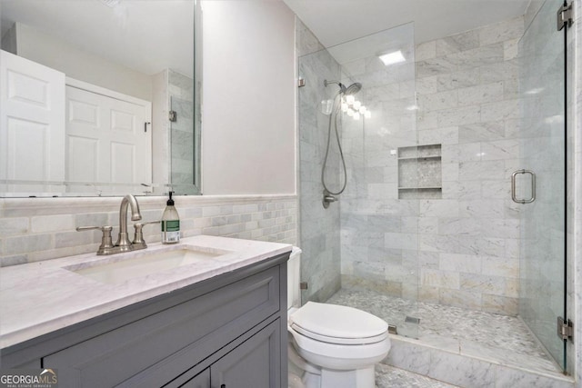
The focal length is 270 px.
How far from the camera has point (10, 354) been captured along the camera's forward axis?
1.24ft

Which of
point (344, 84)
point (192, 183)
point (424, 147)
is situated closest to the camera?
point (192, 183)

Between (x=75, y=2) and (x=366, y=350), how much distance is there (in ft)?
5.86

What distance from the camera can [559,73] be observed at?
60.9 inches

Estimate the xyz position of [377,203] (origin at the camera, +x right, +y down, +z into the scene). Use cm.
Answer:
(71, 7, 222)

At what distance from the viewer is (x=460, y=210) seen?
2.48 m

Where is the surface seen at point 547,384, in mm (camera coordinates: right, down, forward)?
(1359, 1010, 1433)

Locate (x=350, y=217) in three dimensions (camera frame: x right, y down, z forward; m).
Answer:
(0.52, 0.21, 2.36)

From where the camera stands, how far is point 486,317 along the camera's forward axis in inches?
88.5

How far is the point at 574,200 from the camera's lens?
1.40 metres

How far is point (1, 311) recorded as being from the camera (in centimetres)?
44

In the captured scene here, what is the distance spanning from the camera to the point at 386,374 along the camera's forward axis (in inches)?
67.5

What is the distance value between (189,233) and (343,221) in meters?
1.48

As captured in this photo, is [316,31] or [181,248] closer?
[181,248]

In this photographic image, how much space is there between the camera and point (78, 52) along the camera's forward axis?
35.7 inches

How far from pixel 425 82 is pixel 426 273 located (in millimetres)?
1852

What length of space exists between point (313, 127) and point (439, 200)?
139cm

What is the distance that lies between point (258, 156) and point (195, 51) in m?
0.68

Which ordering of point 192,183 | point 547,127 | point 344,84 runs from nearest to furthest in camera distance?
point 192,183
point 547,127
point 344,84

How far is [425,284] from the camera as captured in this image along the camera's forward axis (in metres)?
2.58

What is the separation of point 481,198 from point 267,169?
195 cm

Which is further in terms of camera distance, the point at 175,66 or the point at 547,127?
the point at 547,127

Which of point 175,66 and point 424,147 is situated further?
point 424,147
